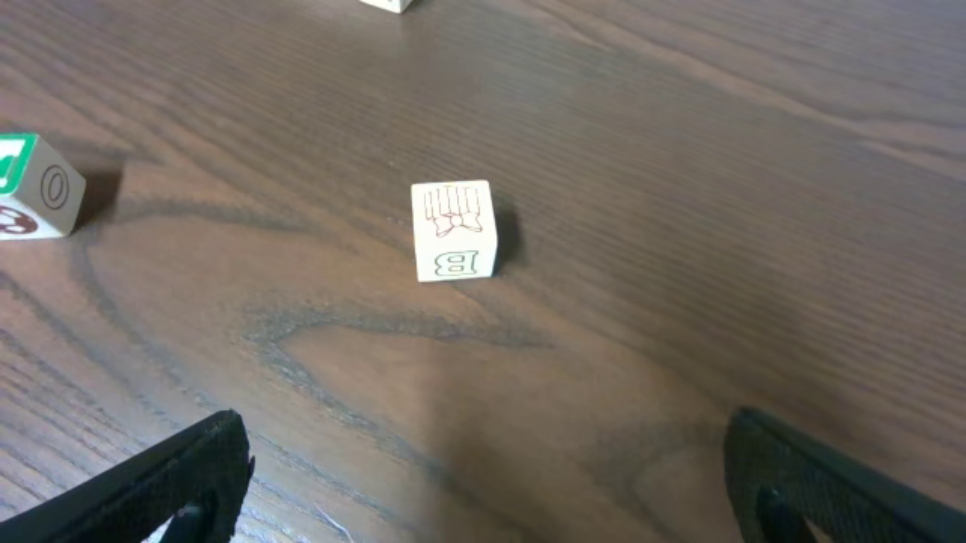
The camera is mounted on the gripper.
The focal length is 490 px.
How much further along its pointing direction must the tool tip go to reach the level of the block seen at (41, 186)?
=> 11.2 cm
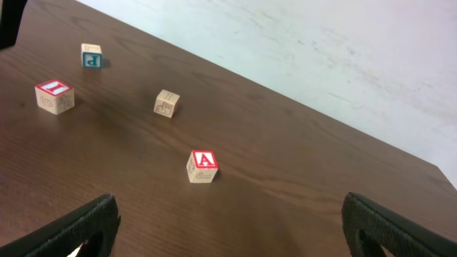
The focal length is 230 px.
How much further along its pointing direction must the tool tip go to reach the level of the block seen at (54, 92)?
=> 20.5 cm
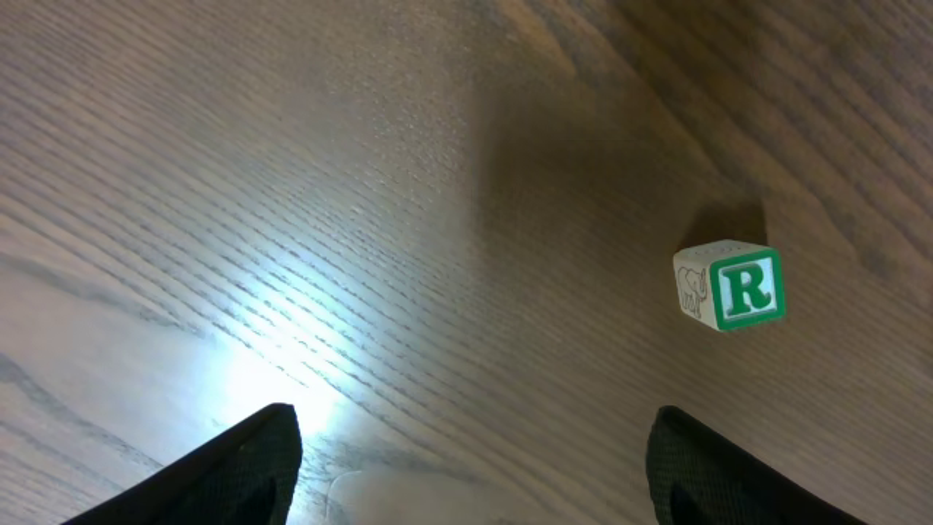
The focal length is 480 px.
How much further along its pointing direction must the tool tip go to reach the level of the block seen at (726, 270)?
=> 9.6 cm
